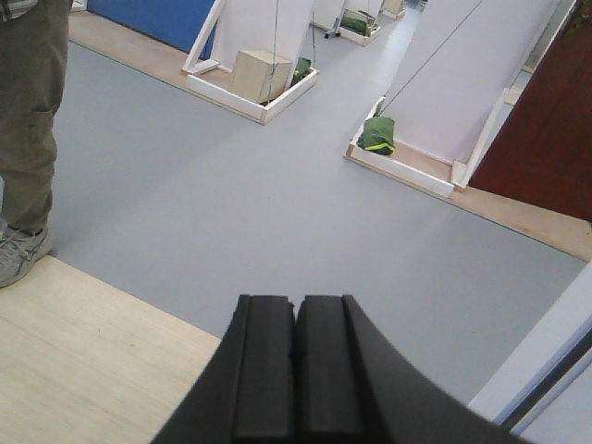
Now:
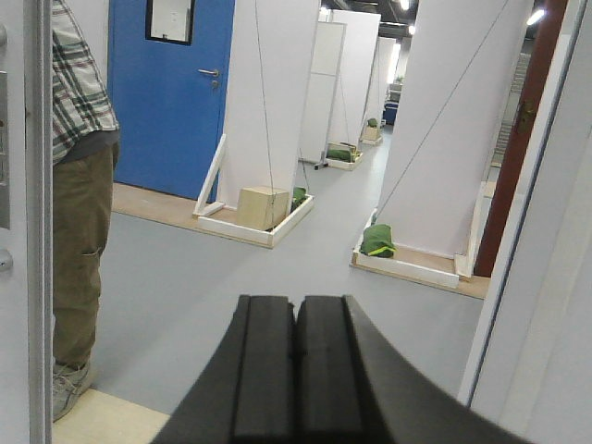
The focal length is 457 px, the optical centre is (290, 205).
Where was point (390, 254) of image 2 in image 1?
[388, 152]
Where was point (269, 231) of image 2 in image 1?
[264, 105]
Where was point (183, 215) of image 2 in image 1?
[171, 68]
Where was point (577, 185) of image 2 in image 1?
out of view
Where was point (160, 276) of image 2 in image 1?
[138, 137]
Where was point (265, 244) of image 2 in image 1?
[258, 119]
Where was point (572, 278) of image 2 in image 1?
out of view
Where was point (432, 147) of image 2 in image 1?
[462, 38]
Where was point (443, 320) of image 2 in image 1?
[428, 230]
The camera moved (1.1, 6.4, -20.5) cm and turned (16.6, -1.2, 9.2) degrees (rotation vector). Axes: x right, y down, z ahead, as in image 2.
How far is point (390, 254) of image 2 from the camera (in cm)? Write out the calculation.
Same point in image 1: (388, 152)
Lens distortion: small
With the camera's turn undone = (388, 152) rotated by (-16.6, 1.2, -9.2) degrees = (399, 269)
Shift in y = 269 - 254 = 15 px
Pixels from centre = 269 - 205 = 64 px
Depth = (focal length * move down - pixels from centre * move ahead) / shift = (457 * 6.4 - 64 * (-20.5)) / 15 = (2924.8 - (-1312)) / 15 = 4236.8 / 15 = 282.5 cm
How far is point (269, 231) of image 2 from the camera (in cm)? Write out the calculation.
Same point in image 1: (264, 105)
Lens distortion: small
With the camera's turn undone = (264, 105) rotated by (-16.6, 1.2, -9.2) degrees = (269, 243)
Shift in y = 243 - 231 = 12 px
Pixels from centre = 243 - 205 = 38 px
Depth = (focal length * move down - pixels from centre * move ahead) / shift = (457 * 6.4 - 38 * (-20.5)) / 12 = (2924.8 - (-779)) / 12 = 3703.8 / 12 = 308.7 cm
